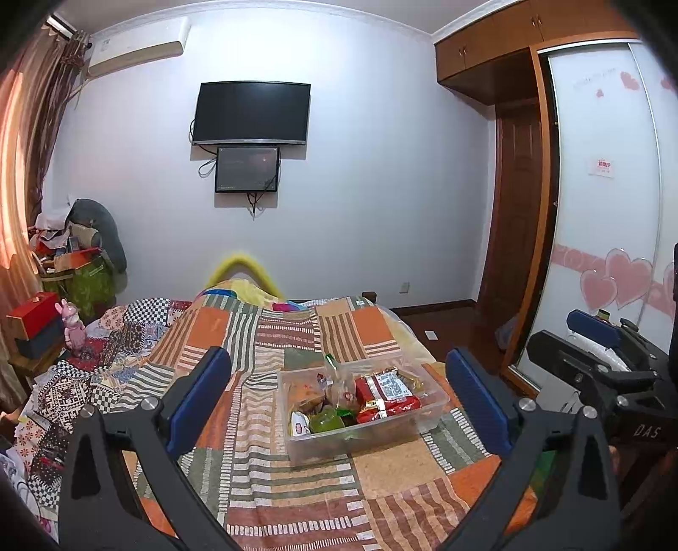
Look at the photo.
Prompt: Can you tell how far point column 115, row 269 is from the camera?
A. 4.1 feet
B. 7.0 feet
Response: A.

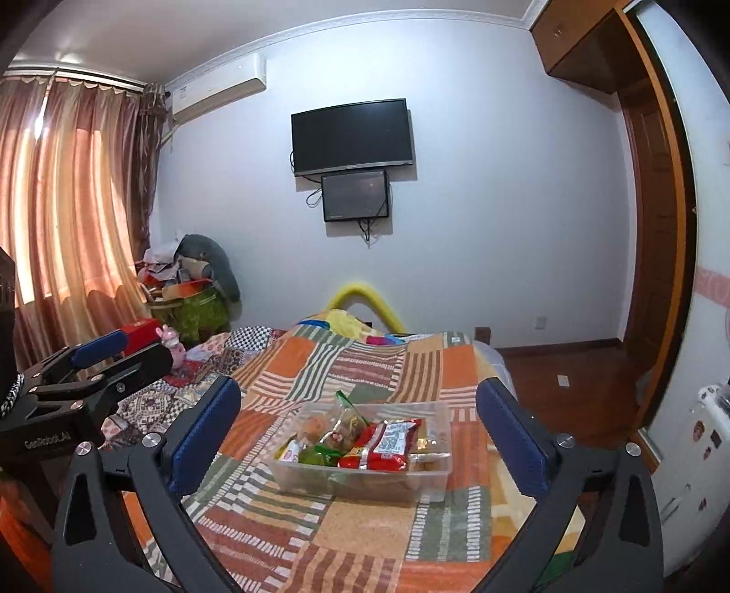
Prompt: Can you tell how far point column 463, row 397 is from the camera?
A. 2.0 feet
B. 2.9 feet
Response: A.

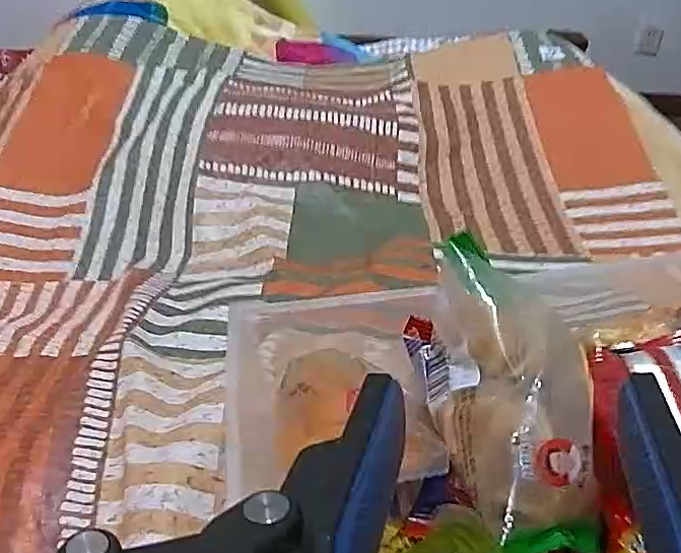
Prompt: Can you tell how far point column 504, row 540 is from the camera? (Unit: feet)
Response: 0.5 feet.

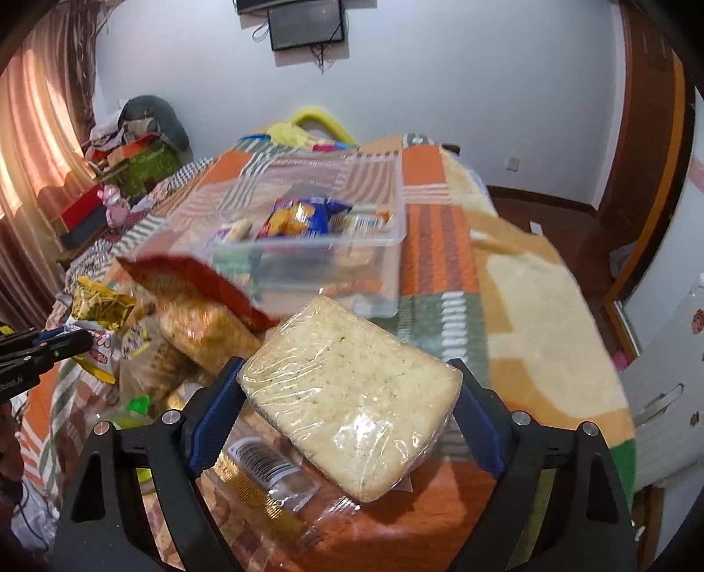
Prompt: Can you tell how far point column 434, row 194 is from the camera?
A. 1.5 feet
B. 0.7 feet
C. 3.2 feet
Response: A.

